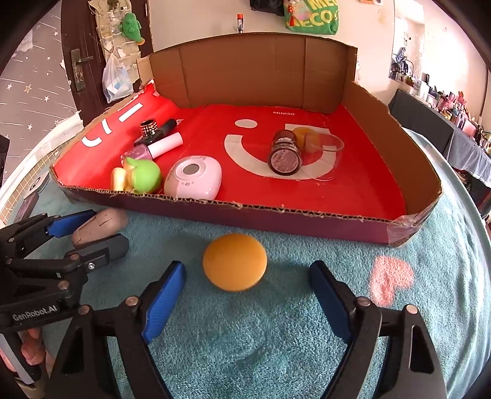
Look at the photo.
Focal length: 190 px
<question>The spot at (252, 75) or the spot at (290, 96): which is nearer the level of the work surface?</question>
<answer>spot at (290, 96)</answer>
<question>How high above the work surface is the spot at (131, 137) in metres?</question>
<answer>0.020</answer>
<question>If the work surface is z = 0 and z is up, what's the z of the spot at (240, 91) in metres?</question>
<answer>0.038</answer>
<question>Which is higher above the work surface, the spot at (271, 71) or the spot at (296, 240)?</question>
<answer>spot at (271, 71)</answer>
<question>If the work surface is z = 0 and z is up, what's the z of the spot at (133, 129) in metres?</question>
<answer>0.025</answer>
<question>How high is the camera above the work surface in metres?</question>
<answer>0.115</answer>
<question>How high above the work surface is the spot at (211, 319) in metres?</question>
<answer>0.000</answer>
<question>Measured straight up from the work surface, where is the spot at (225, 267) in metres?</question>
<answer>0.017</answer>
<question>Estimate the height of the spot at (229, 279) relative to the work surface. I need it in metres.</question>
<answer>0.016</answer>
